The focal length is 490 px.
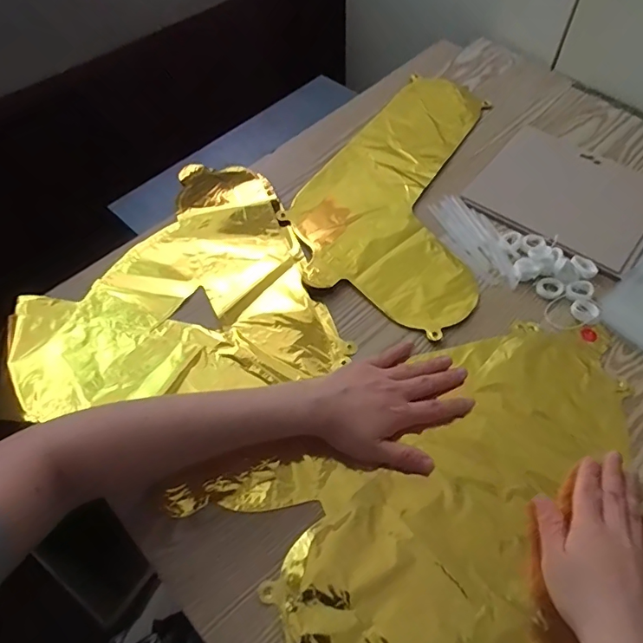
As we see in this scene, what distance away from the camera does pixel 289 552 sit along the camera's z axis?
0.387 metres

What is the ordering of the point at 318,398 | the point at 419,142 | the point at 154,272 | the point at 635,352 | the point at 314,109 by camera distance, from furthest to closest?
the point at 314,109 → the point at 419,142 → the point at 154,272 → the point at 635,352 → the point at 318,398

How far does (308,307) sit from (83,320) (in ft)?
0.787

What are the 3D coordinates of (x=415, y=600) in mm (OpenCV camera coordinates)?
(71, 210, 365)

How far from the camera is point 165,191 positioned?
651 mm

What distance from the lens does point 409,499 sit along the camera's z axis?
405 millimetres

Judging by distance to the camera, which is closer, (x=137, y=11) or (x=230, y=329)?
(x=230, y=329)

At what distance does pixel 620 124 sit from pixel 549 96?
4.01 inches

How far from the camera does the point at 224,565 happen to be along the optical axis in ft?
1.262

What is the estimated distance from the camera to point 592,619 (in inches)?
12.70

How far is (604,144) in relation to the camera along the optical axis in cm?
64.5

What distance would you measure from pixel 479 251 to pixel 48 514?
0.472 m

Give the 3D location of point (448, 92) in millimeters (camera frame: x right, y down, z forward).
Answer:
(184, -333, 705)

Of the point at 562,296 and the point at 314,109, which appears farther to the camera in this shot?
the point at 314,109

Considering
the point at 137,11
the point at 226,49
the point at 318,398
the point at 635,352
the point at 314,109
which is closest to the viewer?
the point at 318,398

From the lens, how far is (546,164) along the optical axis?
627 mm

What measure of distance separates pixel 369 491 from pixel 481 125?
52.1cm

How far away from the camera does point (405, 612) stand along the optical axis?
0.361 m

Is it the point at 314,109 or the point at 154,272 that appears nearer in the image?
the point at 154,272

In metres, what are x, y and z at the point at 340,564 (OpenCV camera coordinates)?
(0.015, 0.190, 0.380)

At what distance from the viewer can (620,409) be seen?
440 millimetres

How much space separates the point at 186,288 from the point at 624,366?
450mm

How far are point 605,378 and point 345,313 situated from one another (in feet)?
0.841
